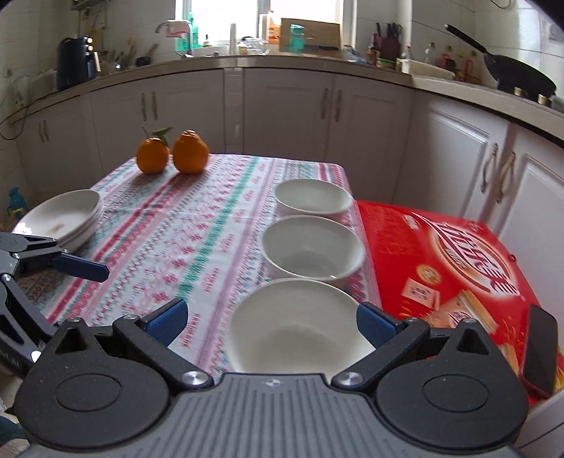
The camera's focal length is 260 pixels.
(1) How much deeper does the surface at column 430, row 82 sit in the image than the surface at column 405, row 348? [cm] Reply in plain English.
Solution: Taking the surface at column 405, row 348 as the reference, the surface at column 430, row 82 is farther away by 62.8 cm.
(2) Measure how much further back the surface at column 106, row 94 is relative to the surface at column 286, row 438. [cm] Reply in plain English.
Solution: Relative to the camera, the surface at column 106, row 94 is deeper than the surface at column 286, row 438 by 92.6 cm.
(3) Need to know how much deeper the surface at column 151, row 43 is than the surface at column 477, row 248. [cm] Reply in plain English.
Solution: Relative to the camera, the surface at column 151, row 43 is deeper than the surface at column 477, row 248 by 80.3 cm.
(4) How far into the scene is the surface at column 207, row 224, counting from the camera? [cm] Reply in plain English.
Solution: The surface at column 207, row 224 is at a depth of 38.3 cm.
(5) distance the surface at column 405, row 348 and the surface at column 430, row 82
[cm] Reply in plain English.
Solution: distance from the surface at column 405, row 348 to the surface at column 430, row 82 is roughly 102.6 cm
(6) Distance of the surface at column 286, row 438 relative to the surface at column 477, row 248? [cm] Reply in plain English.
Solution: The 3D distance between the surface at column 477, row 248 and the surface at column 286, row 438 comes to 50.2 cm.
